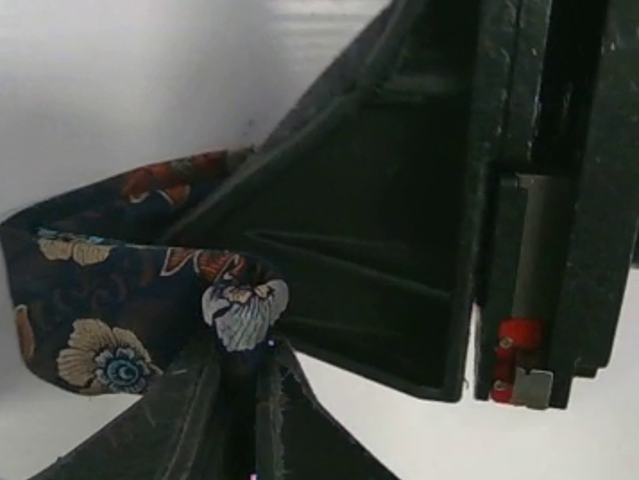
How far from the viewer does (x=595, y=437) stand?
12.83 inches

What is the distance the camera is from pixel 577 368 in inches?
5.55

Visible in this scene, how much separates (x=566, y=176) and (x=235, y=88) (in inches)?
4.00

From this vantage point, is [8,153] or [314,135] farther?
[8,153]

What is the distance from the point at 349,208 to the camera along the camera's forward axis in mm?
155

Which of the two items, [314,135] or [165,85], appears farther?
[165,85]

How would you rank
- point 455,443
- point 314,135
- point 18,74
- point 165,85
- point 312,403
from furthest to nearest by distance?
point 455,443 → point 165,85 → point 18,74 → point 314,135 → point 312,403

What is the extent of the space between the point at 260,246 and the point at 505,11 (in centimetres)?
7.1

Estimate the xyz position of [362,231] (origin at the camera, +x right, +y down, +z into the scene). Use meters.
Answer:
(0.008, -0.002, 0.156)

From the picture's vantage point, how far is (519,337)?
0.145m

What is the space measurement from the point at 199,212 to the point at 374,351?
0.048 m

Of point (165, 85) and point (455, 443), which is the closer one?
point (165, 85)

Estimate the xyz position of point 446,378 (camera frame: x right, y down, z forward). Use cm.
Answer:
(2.4, 2.7, 15.2)

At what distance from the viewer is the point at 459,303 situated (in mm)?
146

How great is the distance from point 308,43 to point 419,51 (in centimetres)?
8.9

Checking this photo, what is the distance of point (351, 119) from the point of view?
0.144 meters

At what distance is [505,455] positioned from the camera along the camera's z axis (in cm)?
29.5

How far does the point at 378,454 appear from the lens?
258 millimetres

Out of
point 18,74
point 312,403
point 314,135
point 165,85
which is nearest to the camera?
point 312,403

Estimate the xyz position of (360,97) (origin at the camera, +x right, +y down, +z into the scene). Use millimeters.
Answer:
(7, -25, 140)

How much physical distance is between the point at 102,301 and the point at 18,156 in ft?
0.153

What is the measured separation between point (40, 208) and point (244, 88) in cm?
6.3

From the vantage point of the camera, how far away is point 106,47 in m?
0.184
